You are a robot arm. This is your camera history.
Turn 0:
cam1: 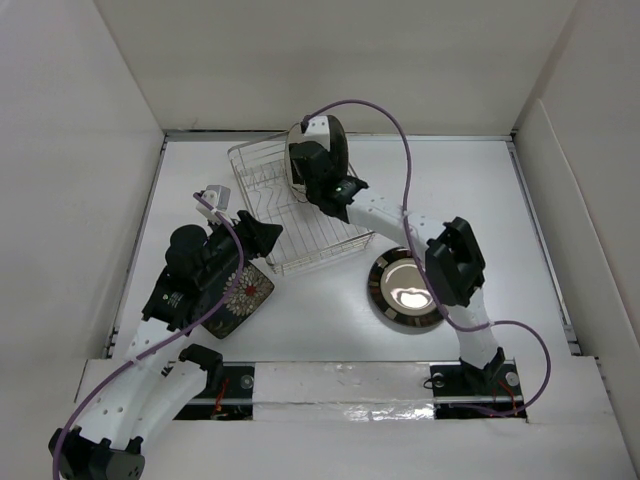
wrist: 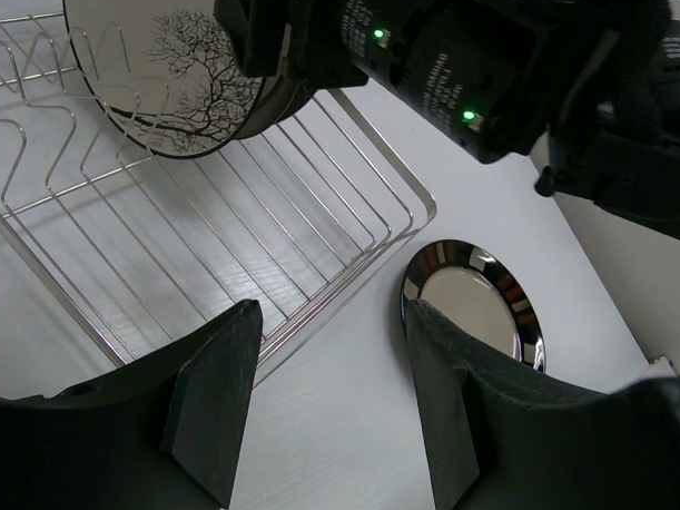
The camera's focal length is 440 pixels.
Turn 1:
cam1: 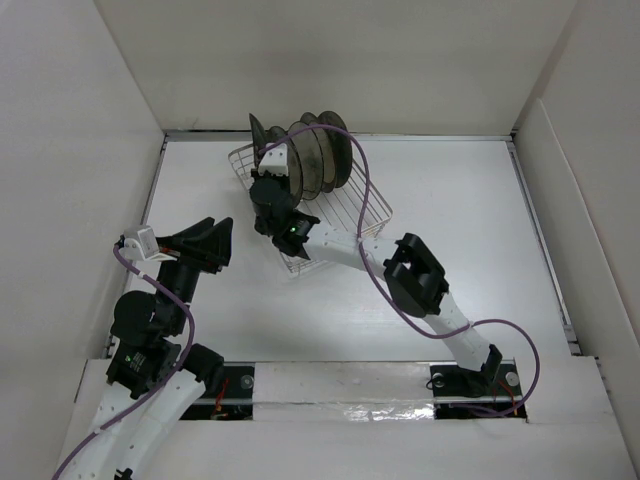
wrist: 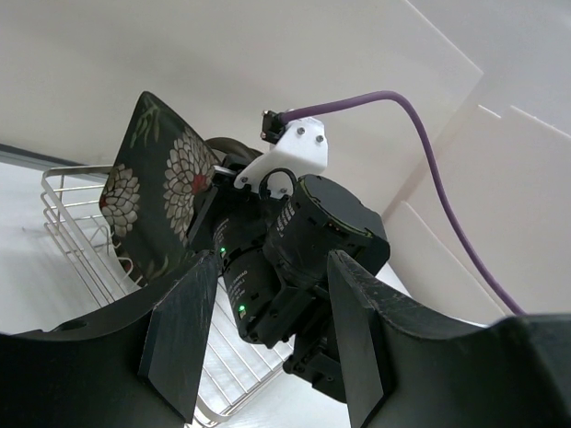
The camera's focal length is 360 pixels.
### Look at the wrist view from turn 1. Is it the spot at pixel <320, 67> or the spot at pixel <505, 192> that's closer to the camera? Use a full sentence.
The nearer to the camera, of the spot at pixel <320, 67> and the spot at pixel <505, 192>, is the spot at pixel <320, 67>.

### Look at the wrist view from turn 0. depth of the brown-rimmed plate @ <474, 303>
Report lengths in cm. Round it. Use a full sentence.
The distance between the lens and the brown-rimmed plate @ <474, 303> is 54 centimeters.

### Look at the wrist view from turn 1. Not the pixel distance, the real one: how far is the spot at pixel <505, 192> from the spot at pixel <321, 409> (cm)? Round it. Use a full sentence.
The actual distance between the spot at pixel <505, 192> and the spot at pixel <321, 409> is close to 67 centimeters.

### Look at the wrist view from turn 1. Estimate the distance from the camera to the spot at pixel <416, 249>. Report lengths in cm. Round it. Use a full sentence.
The image puts the spot at pixel <416, 249> at a depth of 103 centimeters.

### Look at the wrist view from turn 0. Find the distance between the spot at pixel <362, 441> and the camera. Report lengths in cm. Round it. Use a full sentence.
The camera sees the spot at pixel <362, 441> at a depth of 40 centimeters.

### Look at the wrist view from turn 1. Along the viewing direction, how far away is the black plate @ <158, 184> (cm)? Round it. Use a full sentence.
Looking through the camera, the black plate @ <158, 184> is about 44 centimeters away.

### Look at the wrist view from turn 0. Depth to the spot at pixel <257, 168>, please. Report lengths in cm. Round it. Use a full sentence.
The camera is separated from the spot at pixel <257, 168> by 48 centimeters.

